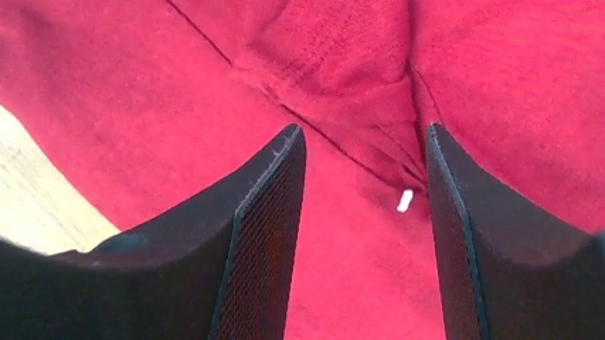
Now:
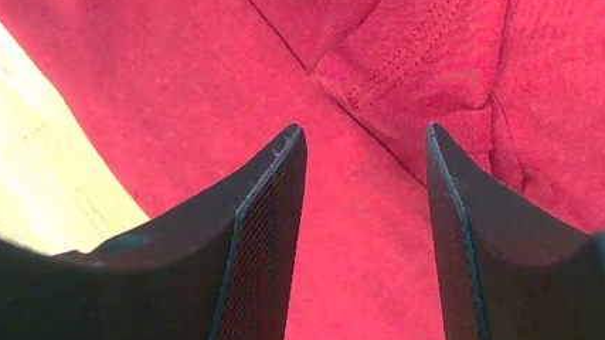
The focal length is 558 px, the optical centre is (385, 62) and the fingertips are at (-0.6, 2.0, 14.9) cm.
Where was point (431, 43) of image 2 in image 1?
[342, 25]
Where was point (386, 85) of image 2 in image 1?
[302, 71]
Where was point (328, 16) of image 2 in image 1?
[246, 14]
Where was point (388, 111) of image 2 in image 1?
[309, 95]
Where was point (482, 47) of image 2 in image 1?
[389, 23]
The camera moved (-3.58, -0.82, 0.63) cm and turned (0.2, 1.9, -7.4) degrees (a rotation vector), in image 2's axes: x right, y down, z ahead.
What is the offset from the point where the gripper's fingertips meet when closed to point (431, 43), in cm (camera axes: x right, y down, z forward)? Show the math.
Match in image 1: (342, 25)
Lens distortion: small
Without the rotation = (342, 25) rotated by (-0.2, -1.9, 7.4) degrees = (328, 20)
Disparity in x = 328 - 431 = -103 px
Pixels from centre = 328 - 385 = -57 px
Depth = (focal length * move right - pixels from centre * move ahead) / disparity = (558 * (-3.58) - (-57) * 0.63) / (-103) = (-1997.64 - (-35.91)) / (-103) = -1961.73 / (-103) = 19.0 cm
Right of the camera = (x - centre x) * depth / focal length = (431 - 385) * 19.0 / 558 = 1.6 cm
Down from the camera = (y - centre y) * depth / focal length = (43 - 62) * 19.0 / 558 = -0.6 cm
From the fingertips = (right, down, depth) - fingertips = (1.6, -0.6, 19.0) - (-0.6, 2.0, 14.9) = (2.2, -2.6, 4.1) cm
If I closed now, would that point be between the fingertips? no
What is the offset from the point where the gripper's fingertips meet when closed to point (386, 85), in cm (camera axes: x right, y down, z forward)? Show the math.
Match in image 1: (302, 71)
Lens distortion: small
Without the rotation = (302, 71) rotated by (-0.2, -1.9, 7.4) degrees = (282, 61)
Disparity in x = 282 - 386 = -104 px
Pixels from centre = 282 - 385 = -103 px
Depth = (focal length * move right - pixels from centre * move ahead) / disparity = (558 * (-3.58) - (-103) * 0.63) / (-104) = (-1997.64 - (-64.89)) / (-104) = -1932.75 / (-104) = 18.6 cm
Right of the camera = (x - centre x) * depth / focal length = (386 - 385) * 18.6 / 558 = 0.0 cm
Down from the camera = (y - centre y) * depth / focal length = (85 - 62) * 18.6 / 558 = 0.8 cm
From the fingertips = (right, down, depth) - fingertips = (0.0, 0.8, 18.6) - (-0.6, 2.0, 14.9) = (0.6, -1.2, 3.7) cm
If I closed now, would that point be between the fingertips? no
